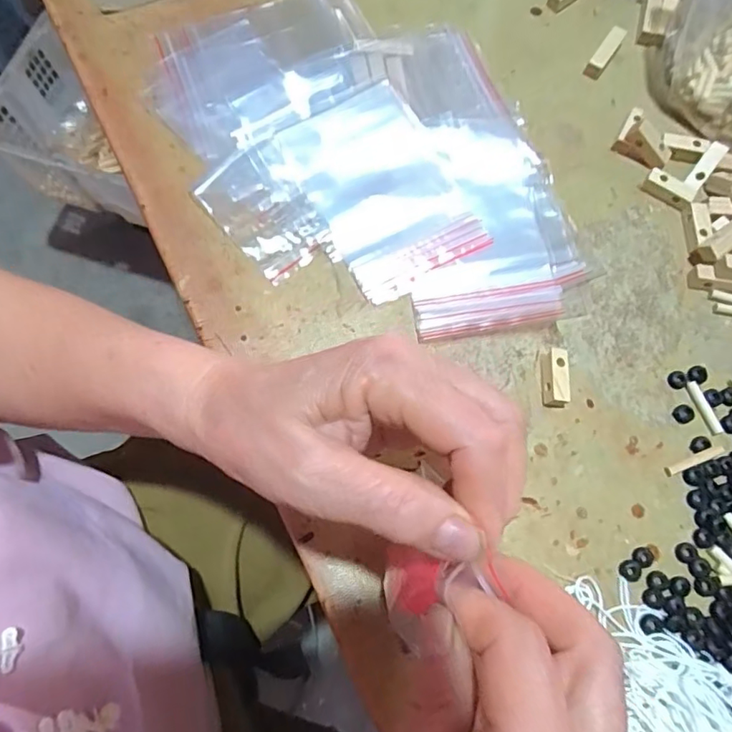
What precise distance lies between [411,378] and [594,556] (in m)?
0.17

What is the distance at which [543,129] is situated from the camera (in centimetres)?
35.5

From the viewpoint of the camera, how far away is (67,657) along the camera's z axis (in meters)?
0.24

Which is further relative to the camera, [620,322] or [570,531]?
[620,322]

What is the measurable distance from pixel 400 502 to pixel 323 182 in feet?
0.76

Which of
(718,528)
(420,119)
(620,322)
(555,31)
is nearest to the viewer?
(718,528)

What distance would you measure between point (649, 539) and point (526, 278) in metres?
0.15

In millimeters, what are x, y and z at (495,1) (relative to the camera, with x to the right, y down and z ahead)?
(95, -266, 392)

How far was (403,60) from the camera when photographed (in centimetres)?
36.2

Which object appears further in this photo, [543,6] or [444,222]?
[543,6]

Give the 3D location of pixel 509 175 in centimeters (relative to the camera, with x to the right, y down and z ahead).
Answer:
(9.0, -11.9, 33.7)

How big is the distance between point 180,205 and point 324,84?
0.12m

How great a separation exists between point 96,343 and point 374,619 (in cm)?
18.4

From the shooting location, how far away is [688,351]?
1.013 feet

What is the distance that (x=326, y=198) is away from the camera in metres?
0.33

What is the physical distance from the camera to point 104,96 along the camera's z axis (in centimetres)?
35.4

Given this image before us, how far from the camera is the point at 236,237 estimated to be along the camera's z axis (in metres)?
0.32

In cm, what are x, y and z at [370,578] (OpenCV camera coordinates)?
(0.2, 10.4, 26.4)

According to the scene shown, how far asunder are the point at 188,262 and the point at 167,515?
191mm

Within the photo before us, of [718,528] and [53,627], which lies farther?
[718,528]

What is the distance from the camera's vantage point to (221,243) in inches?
12.70

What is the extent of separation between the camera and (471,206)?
0.33 metres

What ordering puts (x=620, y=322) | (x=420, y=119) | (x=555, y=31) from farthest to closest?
(x=555, y=31)
(x=420, y=119)
(x=620, y=322)
